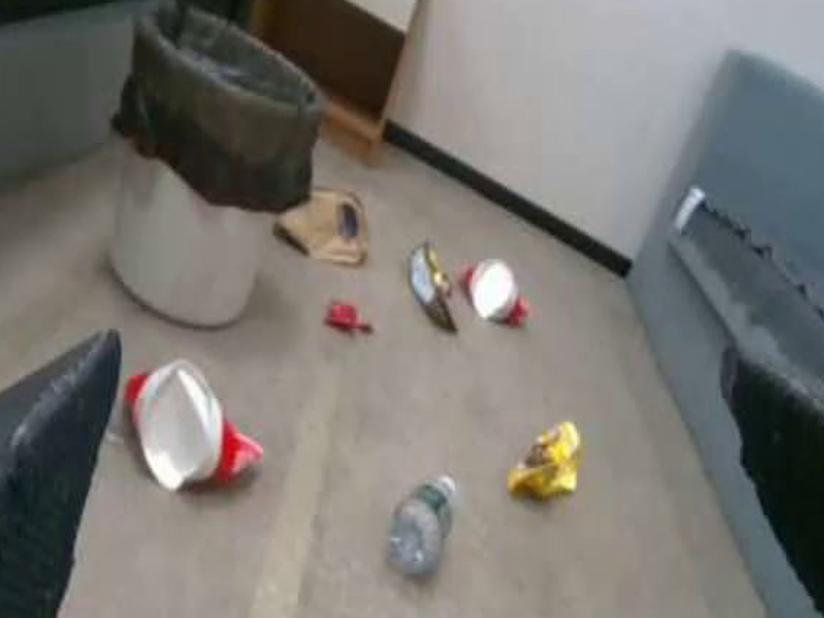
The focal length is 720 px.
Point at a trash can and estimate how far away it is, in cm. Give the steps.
Location: (218, 117)
Opposite edges: (132, 150), (308, 190)
Span in the image = sqrt((308 - 132)^2 + (190 - 150)^2) = 180 px
Real span: about 22.8 cm
Distance = focal length * real span / span in the image = 720 * 22.8 / 180 = 91.2 cm
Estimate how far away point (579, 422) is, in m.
1.265
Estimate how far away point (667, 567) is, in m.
1.031
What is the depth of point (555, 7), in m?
1.955
